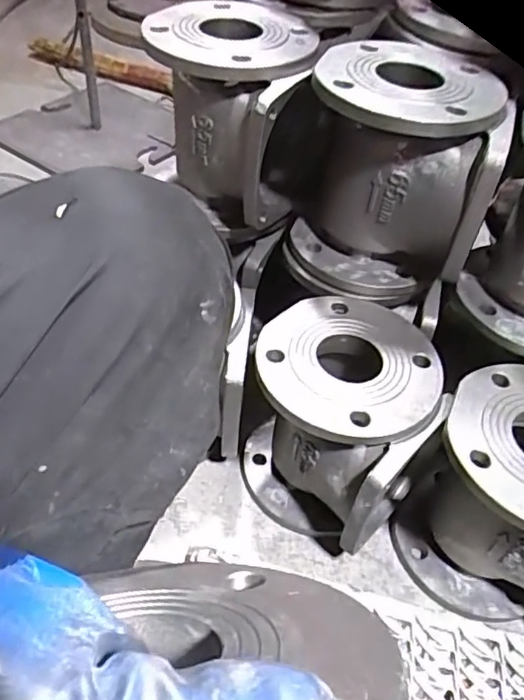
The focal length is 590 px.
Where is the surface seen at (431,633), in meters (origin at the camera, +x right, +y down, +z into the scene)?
(0.115, 0.193, 0.400)

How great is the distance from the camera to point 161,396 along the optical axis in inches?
10.41

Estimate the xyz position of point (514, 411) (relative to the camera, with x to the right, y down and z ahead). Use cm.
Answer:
(23.0, 5.6, 53.6)

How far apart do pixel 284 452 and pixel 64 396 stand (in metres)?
0.413

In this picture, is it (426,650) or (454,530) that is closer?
(426,650)

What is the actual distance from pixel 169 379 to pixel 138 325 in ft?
0.095

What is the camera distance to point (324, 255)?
0.641 meters

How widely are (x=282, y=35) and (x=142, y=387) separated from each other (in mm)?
466

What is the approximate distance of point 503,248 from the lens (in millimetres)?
602

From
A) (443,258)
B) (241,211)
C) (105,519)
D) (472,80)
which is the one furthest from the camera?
(241,211)

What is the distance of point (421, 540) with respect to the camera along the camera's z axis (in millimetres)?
632

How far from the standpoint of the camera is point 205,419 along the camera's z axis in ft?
0.886

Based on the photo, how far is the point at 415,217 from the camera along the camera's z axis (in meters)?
0.566

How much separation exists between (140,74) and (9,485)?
120.4cm

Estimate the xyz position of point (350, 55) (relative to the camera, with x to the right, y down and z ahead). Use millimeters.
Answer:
(84, -279, 557)

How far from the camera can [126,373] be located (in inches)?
10.07

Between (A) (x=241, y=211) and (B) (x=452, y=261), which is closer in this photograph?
(B) (x=452, y=261)

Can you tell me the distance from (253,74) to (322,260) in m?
0.198

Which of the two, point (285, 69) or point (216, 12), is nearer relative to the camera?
point (285, 69)

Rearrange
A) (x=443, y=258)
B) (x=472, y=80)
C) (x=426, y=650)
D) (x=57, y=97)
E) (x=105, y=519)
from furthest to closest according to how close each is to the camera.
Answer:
(x=57, y=97), (x=443, y=258), (x=472, y=80), (x=426, y=650), (x=105, y=519)

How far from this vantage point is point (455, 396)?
0.553 meters

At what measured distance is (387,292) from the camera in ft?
2.026

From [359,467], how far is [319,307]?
173 millimetres
